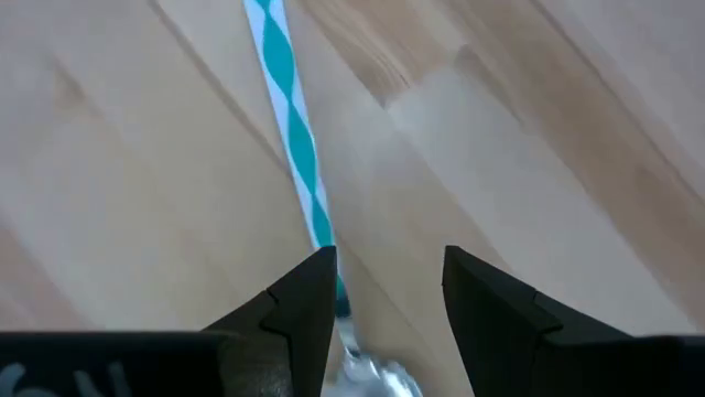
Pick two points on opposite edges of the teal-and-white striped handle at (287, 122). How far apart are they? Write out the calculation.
True size ≈ 1.2 cm
Edge pixels: (277, 125), (306, 118)
Size in pixels = √((306 - 277)² + (125 - 118)²) = 30 px
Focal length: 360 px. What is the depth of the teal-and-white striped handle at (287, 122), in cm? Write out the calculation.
Depth = focal length × true size / size in pixels = 360 × 1.2 / 30 = 14.4 cm
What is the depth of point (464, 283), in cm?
8.9
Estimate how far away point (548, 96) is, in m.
0.14
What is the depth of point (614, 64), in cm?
14.4
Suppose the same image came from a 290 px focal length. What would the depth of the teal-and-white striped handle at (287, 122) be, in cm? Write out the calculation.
Depth = focal length × true size / size in pixels = 290 × 1.2 / 30 = 11.6 cm
